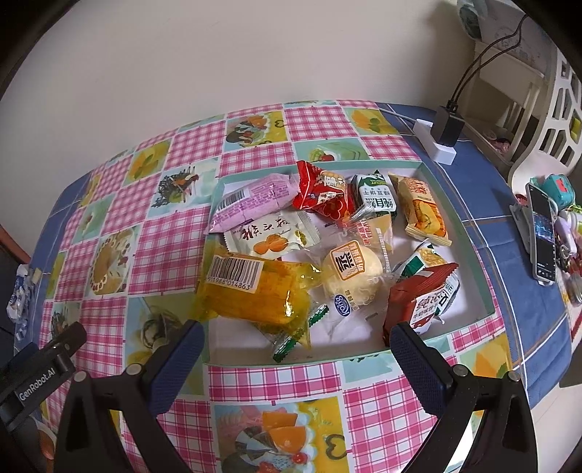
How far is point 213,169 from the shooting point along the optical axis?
339 millimetres

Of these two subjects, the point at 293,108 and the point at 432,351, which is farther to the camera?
the point at 293,108

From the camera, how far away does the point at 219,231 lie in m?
0.224

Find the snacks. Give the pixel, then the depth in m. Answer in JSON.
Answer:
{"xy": [319, 243], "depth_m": 0.208}

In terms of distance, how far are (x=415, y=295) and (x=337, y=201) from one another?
13.0cm

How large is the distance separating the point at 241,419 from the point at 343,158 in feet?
1.211

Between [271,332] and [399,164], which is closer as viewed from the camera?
[271,332]

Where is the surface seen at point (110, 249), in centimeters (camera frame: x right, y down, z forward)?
(-30.7, -1.1, 27.8)

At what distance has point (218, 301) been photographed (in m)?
0.164

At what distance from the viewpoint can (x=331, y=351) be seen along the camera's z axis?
19.1cm

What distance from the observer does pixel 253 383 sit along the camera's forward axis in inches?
7.13

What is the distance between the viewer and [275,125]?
38.5cm

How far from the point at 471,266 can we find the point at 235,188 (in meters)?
0.316

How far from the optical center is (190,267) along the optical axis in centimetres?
24.9

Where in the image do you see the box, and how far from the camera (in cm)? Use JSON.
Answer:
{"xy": [459, 241], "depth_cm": 21.9}

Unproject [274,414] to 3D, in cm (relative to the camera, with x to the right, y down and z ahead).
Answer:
(-1.9, 14.2, 16.4)

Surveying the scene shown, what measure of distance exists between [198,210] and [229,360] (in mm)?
208

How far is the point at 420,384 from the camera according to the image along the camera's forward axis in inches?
2.67
